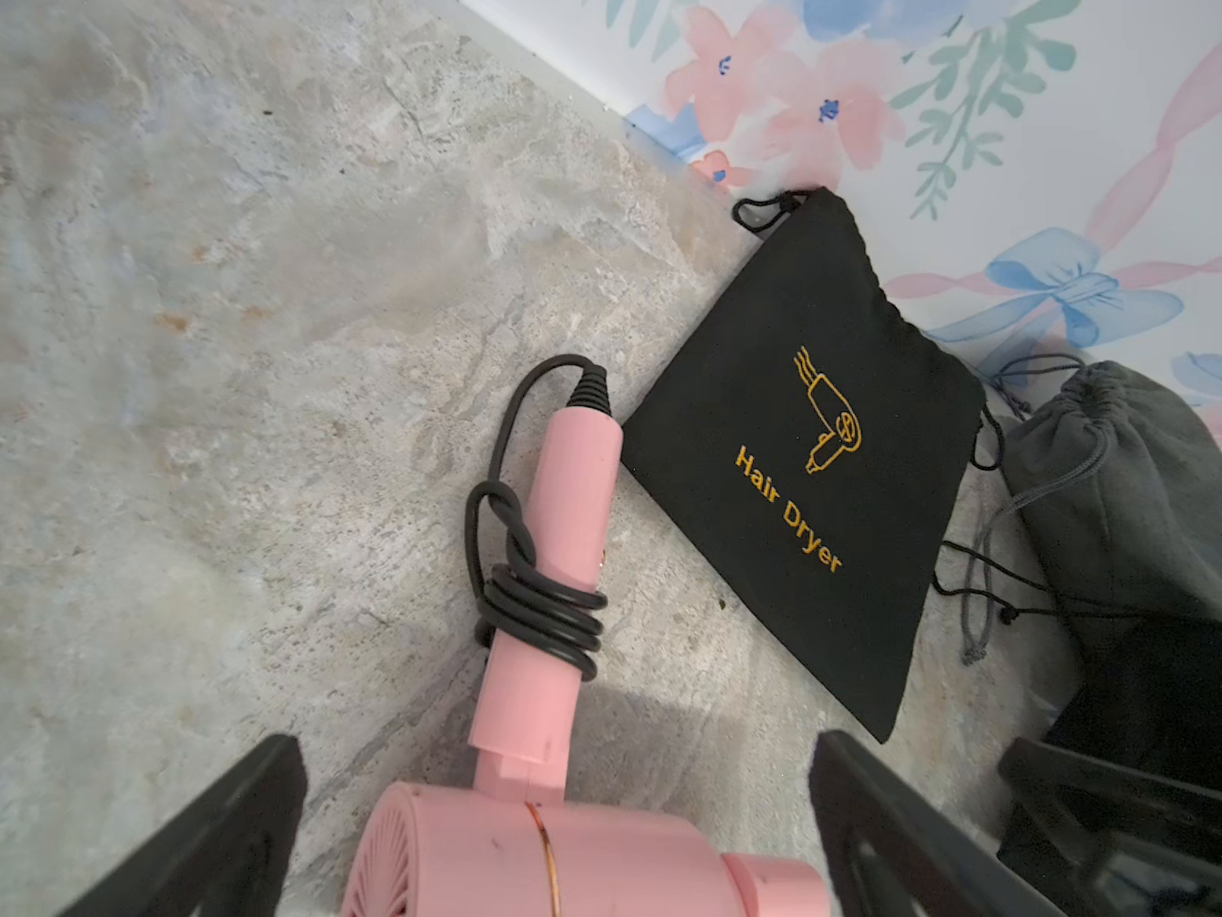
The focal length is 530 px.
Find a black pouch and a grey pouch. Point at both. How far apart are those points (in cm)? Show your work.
Black pouch: at (798, 437), depth ~ 30.8 cm
Grey pouch: at (1117, 473), depth ~ 33.5 cm
Gap across the image ~ 21.7 cm
Depth gap = 33.5 - 30.8 = 2.7 cm
Total distance = sqrt(gap across the image**2 + depth gap**2) = sqrt(21.7**2 + 2.7**2) = 21.9 cm
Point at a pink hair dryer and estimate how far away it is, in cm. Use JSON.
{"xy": [494, 849], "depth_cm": 14.1}
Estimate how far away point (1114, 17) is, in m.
0.247
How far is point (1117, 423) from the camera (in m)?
0.346
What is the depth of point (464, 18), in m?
0.280
